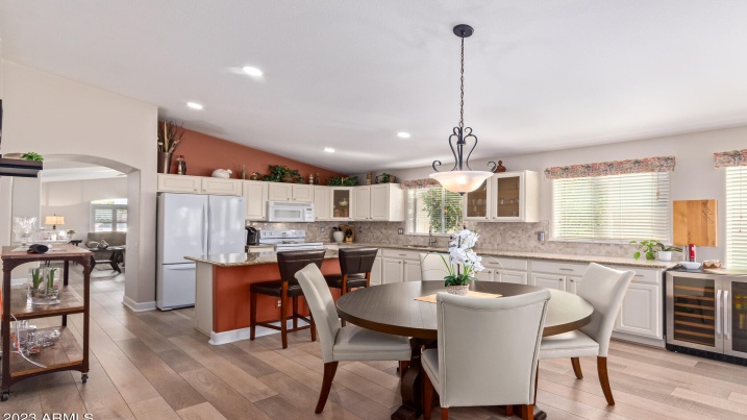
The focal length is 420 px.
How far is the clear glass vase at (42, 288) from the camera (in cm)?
299.8
